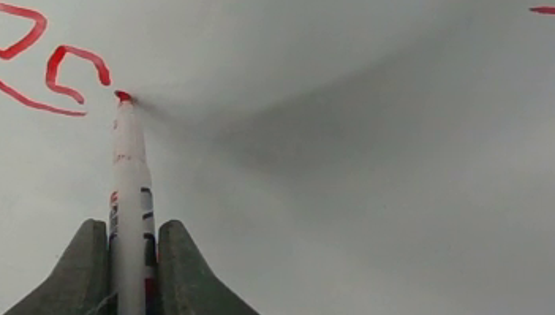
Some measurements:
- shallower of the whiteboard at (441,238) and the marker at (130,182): the marker
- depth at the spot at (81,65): 18.6 cm
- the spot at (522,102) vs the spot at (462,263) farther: the spot at (462,263)
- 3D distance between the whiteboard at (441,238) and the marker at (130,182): 9.1 cm
